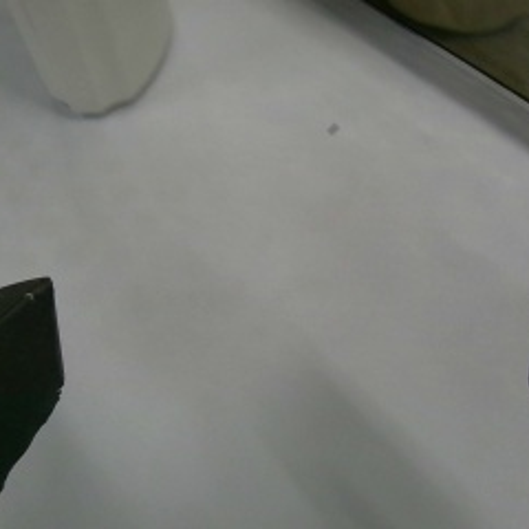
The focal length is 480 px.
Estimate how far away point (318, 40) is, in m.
0.236
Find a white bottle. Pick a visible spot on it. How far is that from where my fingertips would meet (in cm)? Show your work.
Where the fingertips would meet: at (290, 292), depth ≈ 11.2 cm
White bottle: at (95, 38), depth ≈ 19.3 cm
Ahead = object depth − fingertip depth = 19.3 − 11.2 = 8.1 cm
Right of the fingertips ≈ -7.2 cm
Down from the fingertips ≈ -9.8 cm
Straight-line distance = √(ahead² + right² + down²) = √(8.1² + (-7.2)² + (-9.8)²) = 14.6 cm
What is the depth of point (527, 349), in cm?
15.5
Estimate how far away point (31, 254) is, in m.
0.184
